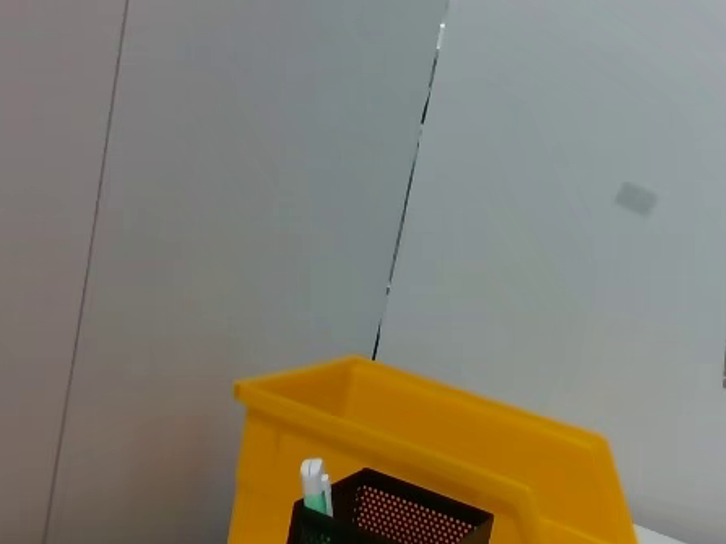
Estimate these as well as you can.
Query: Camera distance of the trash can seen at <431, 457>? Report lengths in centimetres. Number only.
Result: 49.9
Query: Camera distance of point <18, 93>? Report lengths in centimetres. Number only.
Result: 47.3
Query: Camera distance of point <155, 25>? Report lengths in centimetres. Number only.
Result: 54.4
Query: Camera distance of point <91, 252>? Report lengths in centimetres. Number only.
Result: 54.1
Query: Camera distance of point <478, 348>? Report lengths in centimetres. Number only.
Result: 88.1
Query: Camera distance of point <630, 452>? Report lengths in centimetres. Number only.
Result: 83.6
